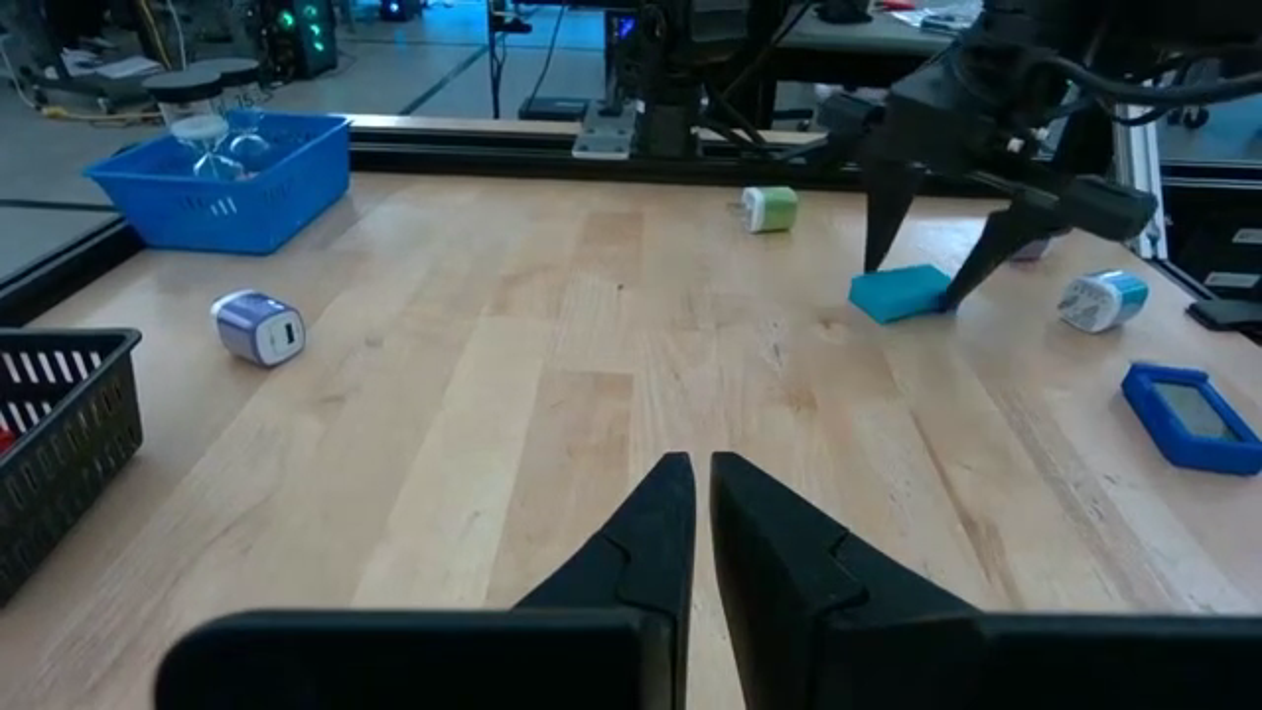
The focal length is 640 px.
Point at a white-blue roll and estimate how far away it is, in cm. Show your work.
Position in the image: (1101, 300)
Edges: (1104, 271), (1104, 330)
Size in the image = 330 - 271 = 59 px
Actual size ≈ 3.5 cm
Depth = focal length · actual size / size in the image = 640 · 3.5 / 59 = 38.0 cm
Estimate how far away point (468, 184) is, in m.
0.550
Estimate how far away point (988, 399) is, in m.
0.329
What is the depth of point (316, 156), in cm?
46.5
